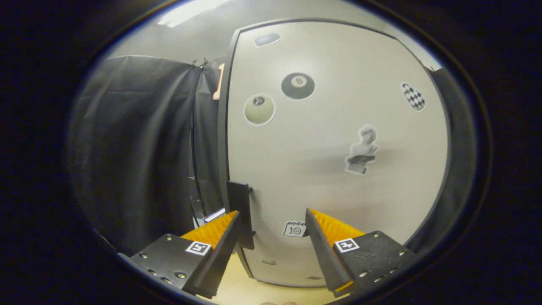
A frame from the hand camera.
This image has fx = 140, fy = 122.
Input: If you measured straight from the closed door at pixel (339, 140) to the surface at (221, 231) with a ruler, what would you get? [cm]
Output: 14.8 centimetres
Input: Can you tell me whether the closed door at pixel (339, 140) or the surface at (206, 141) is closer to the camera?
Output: The closed door at pixel (339, 140)
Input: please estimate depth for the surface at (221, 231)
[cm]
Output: 9.7 centimetres
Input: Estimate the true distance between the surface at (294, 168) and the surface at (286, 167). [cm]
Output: 0.9 centimetres
